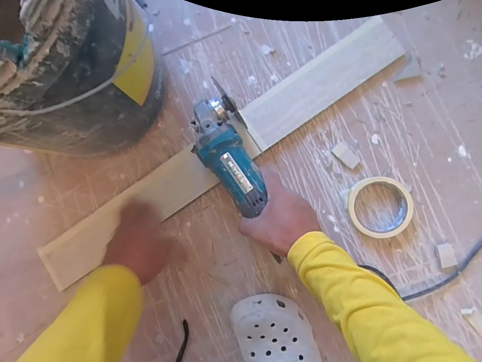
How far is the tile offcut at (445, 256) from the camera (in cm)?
47.0
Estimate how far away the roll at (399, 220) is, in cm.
47.2
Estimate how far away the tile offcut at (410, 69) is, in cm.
49.1
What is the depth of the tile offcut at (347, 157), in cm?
49.1
